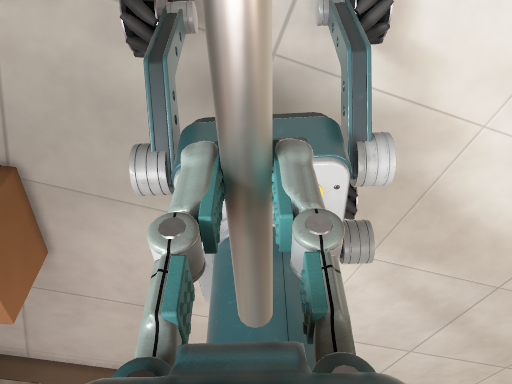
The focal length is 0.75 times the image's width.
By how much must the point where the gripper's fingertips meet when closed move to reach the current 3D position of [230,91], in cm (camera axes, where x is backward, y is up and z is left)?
(2.5, 2.1, 0.4)

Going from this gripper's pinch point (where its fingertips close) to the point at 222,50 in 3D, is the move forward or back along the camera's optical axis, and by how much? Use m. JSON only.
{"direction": "back", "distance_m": 0.032}

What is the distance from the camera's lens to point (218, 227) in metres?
0.106

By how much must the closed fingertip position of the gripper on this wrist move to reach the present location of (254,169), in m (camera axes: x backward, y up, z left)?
(0.009, 0.003, -0.002)

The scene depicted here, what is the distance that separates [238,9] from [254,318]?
126 mm

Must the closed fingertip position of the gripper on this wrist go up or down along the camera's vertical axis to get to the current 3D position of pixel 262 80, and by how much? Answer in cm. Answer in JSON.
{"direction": "up", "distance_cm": 2.4}

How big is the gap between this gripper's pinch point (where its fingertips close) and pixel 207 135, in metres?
0.474

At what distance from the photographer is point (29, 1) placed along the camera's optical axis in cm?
81.4

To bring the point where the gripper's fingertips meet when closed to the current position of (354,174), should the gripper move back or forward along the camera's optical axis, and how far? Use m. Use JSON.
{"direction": "forward", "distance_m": 0.502}

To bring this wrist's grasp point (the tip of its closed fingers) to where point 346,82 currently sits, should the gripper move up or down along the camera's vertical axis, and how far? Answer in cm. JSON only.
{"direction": "up", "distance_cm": 16.8}

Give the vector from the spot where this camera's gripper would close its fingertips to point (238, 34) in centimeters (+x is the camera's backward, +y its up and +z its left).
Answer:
(3.5, 3.1, 0.1)

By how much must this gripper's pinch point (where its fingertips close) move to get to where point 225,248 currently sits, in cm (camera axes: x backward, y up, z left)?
(-46.6, -8.8, 4.3)

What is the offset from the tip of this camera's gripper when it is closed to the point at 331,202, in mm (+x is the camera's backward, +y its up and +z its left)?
(-458, -19, -115)

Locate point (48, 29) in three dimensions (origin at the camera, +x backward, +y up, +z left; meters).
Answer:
(-0.853, 0.357, 0.456)

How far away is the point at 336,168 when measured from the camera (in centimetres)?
53.3

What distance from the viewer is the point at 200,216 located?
0.099 m

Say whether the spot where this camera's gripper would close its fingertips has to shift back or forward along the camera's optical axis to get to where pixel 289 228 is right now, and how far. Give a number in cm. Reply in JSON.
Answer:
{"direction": "back", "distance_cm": 1.8}

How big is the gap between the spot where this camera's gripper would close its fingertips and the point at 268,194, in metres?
0.008
